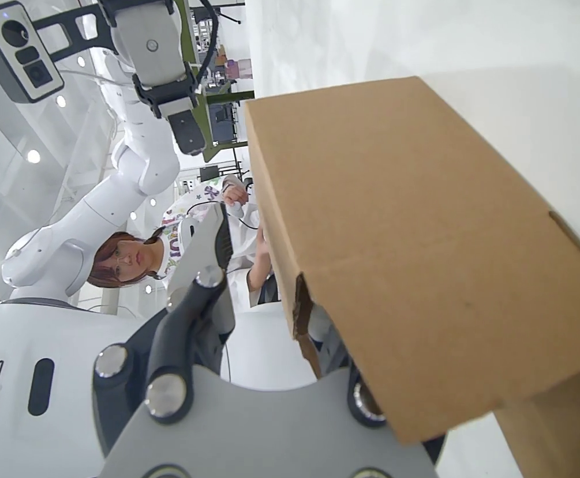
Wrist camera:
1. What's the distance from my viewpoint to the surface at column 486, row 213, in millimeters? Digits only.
77
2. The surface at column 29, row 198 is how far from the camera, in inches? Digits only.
162.4
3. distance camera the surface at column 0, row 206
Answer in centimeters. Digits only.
366.1
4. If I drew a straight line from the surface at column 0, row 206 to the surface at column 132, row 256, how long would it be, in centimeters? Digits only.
466.4
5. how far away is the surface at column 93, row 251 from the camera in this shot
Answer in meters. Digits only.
0.550
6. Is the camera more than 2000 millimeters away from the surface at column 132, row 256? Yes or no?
no
